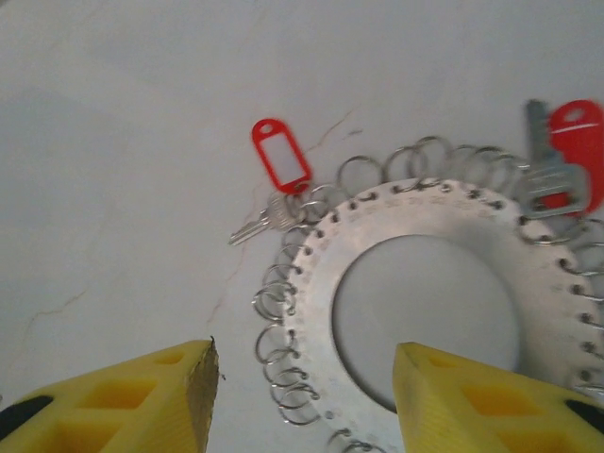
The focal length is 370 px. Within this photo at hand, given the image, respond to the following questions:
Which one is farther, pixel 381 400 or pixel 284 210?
pixel 284 210

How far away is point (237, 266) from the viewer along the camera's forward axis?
22.2 cm

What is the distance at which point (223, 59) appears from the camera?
23.5 cm

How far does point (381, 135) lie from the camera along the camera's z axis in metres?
0.19

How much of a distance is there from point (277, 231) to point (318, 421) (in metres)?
0.10

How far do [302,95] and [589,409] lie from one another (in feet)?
0.61

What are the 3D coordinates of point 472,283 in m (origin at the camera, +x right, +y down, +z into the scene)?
(0.079, 0.026, 0.169)

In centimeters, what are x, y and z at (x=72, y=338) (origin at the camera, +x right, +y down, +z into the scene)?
(-17.5, 8.6, 28.2)

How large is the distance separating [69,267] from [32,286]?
0.05 meters

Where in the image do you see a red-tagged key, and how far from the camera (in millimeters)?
[280, 156], 213 millimeters

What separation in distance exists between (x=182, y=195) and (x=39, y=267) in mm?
161

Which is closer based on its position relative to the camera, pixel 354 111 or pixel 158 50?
pixel 354 111

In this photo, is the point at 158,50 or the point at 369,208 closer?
the point at 369,208

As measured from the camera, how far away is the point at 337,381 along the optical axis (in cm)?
19.3

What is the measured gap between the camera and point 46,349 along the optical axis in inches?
11.59

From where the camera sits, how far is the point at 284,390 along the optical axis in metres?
0.20

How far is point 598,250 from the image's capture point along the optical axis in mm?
150

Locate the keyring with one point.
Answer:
[434,210]

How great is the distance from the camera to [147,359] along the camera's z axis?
0.08m
